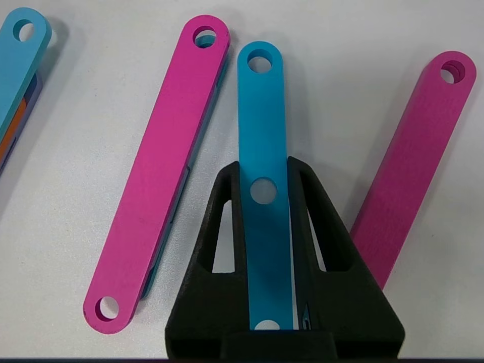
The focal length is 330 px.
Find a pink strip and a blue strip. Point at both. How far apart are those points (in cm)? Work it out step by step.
Pink strip: at (160, 172), depth ≈ 12.8 cm
Blue strip: at (262, 116), depth ≈ 12.8 cm
Gap in the image plane ≈ 4.5 cm
Depth gap = 12.8 - 12.8 = 0.0 cm
Straight-line distance = √(gap in the image plane² + depth gap²) = √(4.5² + 0.0²) = 4.5 cm
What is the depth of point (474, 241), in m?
0.13
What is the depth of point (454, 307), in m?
0.12
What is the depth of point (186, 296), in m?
0.08
